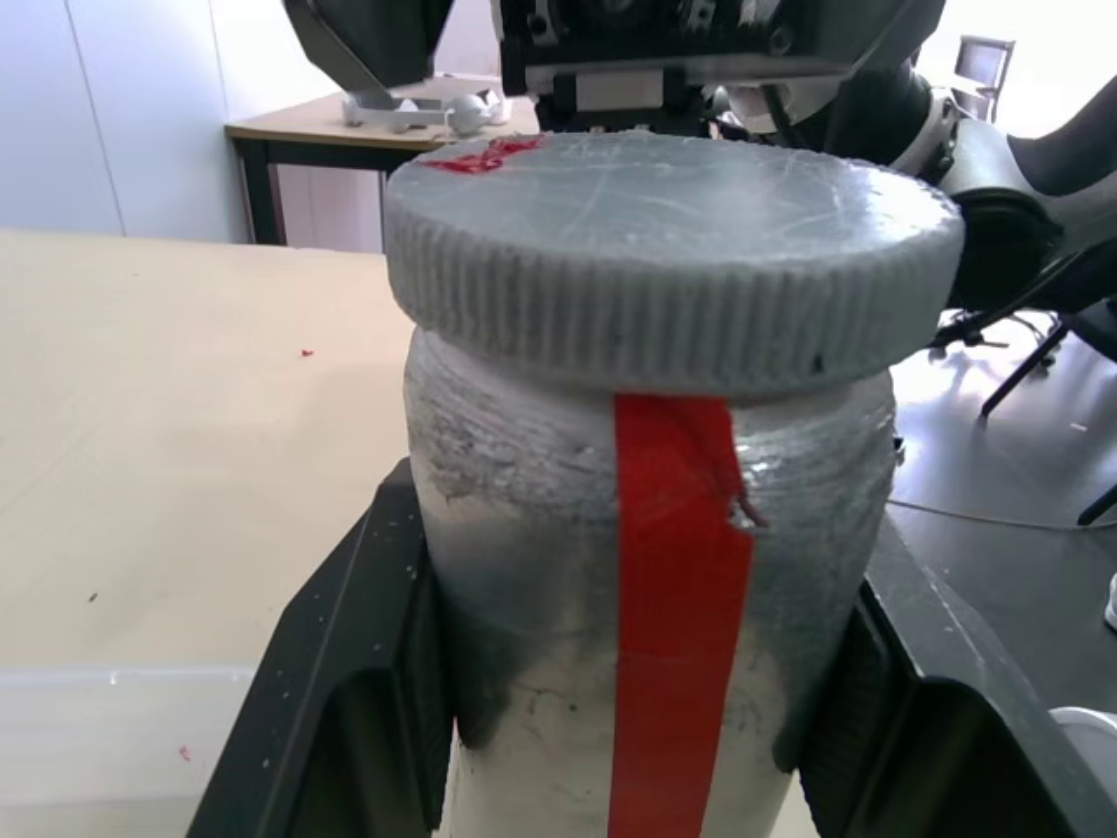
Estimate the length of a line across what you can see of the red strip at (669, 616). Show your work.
Real span ~ 1.0 cm
Edge pixels: (620, 616), (740, 618)
Span in the image = sqrt((740 - 620)**2 + (618 - 616)**2) = 120 px
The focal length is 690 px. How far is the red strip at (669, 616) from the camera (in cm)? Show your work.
Depth = focal length * real span / span in the image = 690 * 1.0 / 120 = 5.8 cm
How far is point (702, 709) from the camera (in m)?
0.061
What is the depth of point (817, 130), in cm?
28.8
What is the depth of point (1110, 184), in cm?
28.4
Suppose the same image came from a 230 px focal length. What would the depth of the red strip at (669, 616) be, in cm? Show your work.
Depth = focal length * real span / span in the image = 230 * 1.0 / 120 = 1.9 cm
